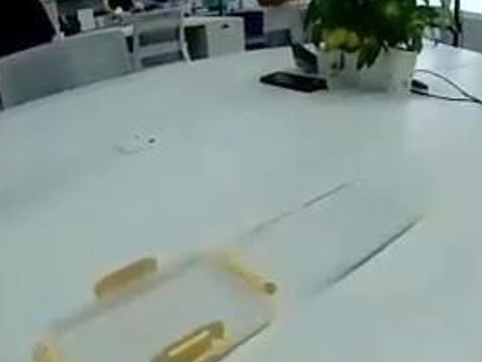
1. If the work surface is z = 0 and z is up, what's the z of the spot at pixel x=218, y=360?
0.000 metres
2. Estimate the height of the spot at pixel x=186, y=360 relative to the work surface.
0.018 metres
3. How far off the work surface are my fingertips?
0.131 metres
